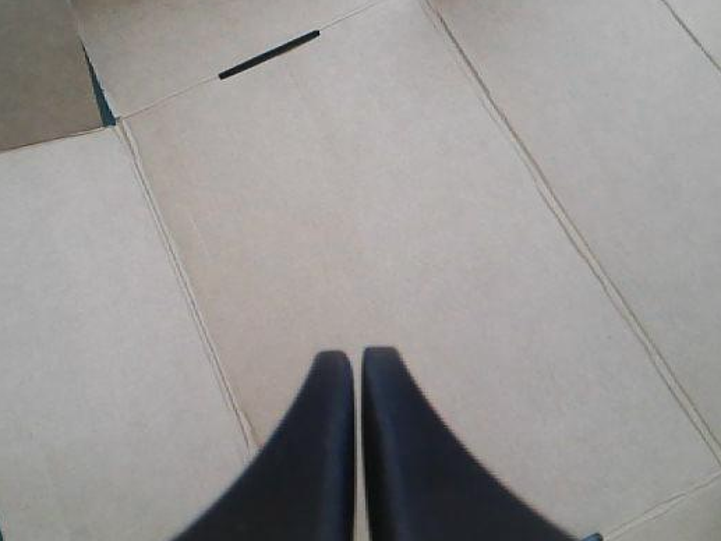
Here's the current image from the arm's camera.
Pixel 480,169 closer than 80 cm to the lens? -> yes
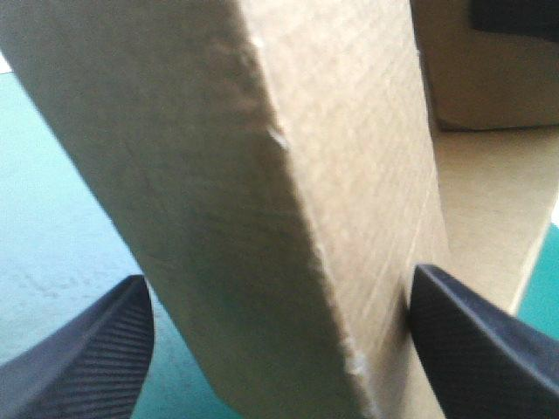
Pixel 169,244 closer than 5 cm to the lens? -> no
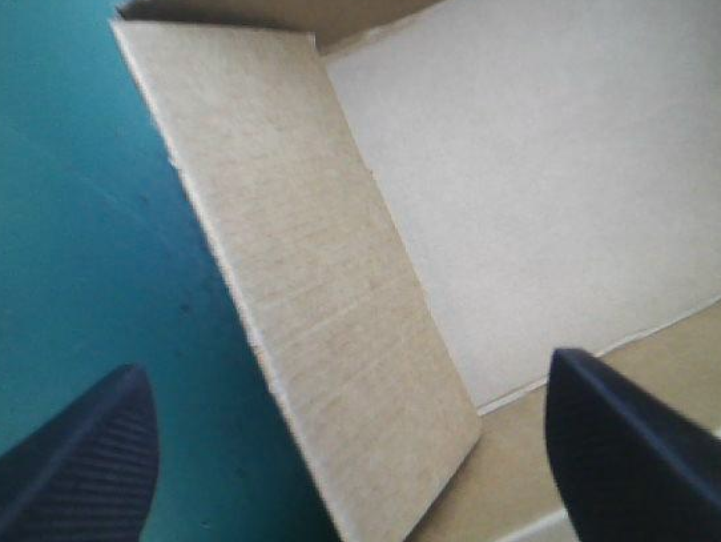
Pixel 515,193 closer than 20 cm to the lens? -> no
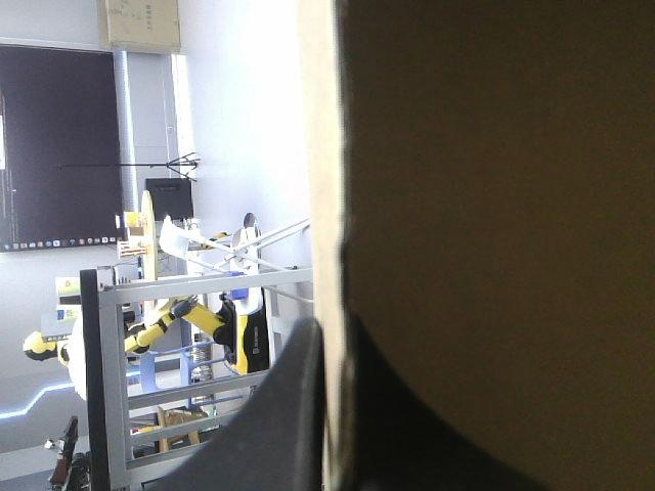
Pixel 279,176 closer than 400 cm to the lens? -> yes
